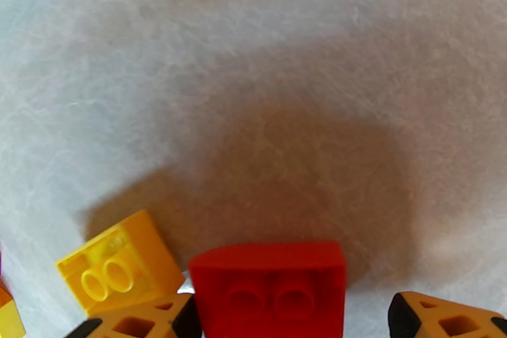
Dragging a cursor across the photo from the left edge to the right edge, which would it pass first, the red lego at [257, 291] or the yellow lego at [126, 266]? the yellow lego
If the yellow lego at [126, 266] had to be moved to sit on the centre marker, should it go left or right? right
